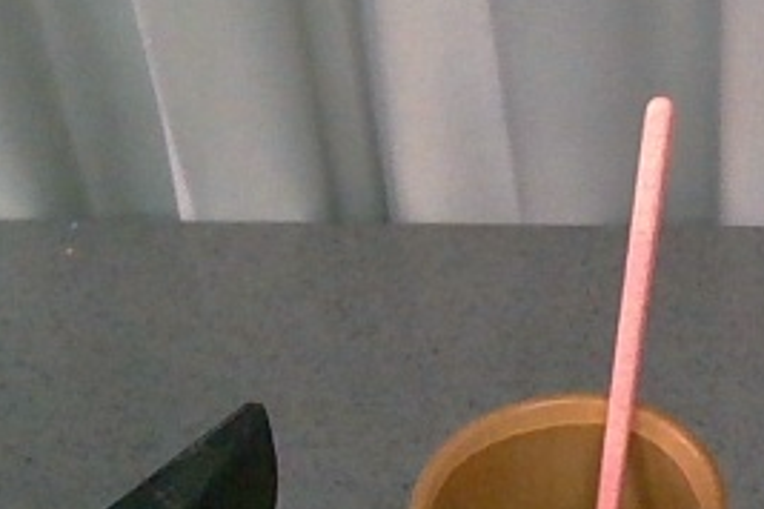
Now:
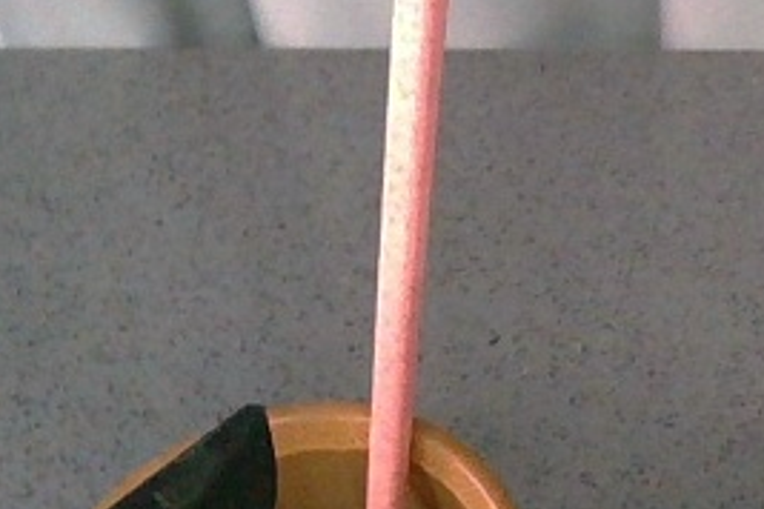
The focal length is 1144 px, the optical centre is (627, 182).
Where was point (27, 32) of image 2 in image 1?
[213, 209]
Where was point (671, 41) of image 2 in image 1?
[729, 219]
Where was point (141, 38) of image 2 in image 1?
[303, 215]
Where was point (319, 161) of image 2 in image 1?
[458, 305]
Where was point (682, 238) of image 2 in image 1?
[752, 362]
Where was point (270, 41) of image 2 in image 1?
[408, 218]
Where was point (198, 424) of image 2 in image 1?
[392, 491]
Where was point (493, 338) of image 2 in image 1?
hidden
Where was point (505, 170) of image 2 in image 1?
[608, 312]
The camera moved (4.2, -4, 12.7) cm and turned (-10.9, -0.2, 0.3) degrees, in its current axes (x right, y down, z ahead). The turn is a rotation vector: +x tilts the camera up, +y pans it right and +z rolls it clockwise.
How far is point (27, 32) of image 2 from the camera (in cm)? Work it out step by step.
Match in image 1: (213, 209)
Lens distortion: small
With the camera's turn undone = (213, 209) rotated by (10.9, 0.2, -0.3) degrees = (212, -8)
Shift in x = 212 - 27 = 185 px
Pixels from centre = 212 - 627 = -415 px
Depth = (focal length * move right - pixels from centre * move ahead) / shift = (1144 * 4.2 - (-415) * 12.7) / 185 = (4804.8 - (-5270.5)) / 185 = 10075.3 / 185 = 54.5 cm
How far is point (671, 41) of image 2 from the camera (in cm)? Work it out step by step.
Match in image 1: (729, 219)
Lens distortion: small
With the camera's turn undone = (729, 219) rotated by (10.9, 0.2, -0.3) degrees = (734, -1)
Shift in x = 734 - 671 = 63 px
Pixels from centre = 734 - 627 = 107 px
Depth = (focal length * move right - pixels from centre * move ahead) / shift = (1144 * 4.2 - 107 * 12.7) / 63 = (4804.8 - 1358.9) / 63 = 3445.9 / 63 = 54.7 cm
